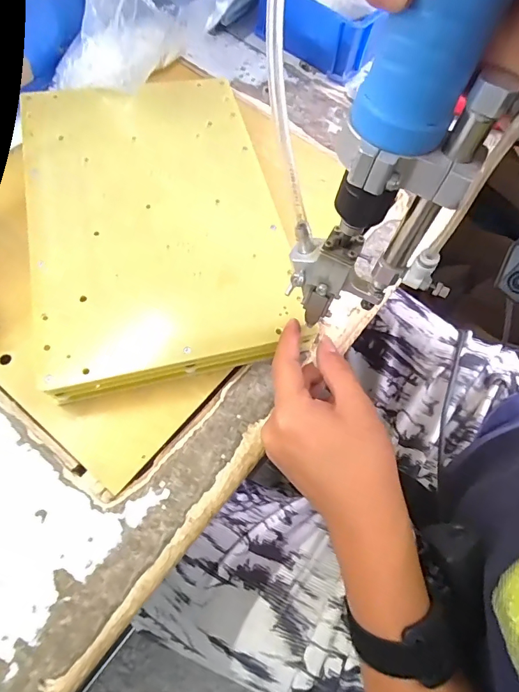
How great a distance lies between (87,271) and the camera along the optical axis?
12.04 inches

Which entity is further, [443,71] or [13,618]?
[13,618]

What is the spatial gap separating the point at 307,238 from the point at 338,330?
12.4 cm

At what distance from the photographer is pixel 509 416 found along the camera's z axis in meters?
0.408

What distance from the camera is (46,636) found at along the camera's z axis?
23.5 cm

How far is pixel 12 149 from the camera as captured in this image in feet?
1.225

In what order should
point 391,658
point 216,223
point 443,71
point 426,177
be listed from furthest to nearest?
point 216,223, point 391,658, point 426,177, point 443,71

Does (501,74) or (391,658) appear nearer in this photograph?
(501,74)

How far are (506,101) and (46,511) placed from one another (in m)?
0.319

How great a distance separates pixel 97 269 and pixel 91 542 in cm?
18.9

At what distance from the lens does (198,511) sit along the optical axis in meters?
0.272

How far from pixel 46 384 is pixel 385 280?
0.222 metres

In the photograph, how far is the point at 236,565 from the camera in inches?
14.63

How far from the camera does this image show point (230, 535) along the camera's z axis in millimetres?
394

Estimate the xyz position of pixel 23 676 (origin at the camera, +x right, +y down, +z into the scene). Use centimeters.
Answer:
(-13.2, 18.4, 22.8)

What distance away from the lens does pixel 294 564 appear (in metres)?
0.370

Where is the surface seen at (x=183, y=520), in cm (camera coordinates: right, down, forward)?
(-5.0, 11.5, 26.9)

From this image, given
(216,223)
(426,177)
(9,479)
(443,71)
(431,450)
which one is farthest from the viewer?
(431,450)

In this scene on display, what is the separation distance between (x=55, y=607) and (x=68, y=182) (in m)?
0.309

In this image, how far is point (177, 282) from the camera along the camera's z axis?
30.9 cm

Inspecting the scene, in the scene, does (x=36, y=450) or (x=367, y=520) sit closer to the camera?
(x=367, y=520)

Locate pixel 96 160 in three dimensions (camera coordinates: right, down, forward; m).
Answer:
(-0.141, -0.160, 0.351)

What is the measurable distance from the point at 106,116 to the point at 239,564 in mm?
427
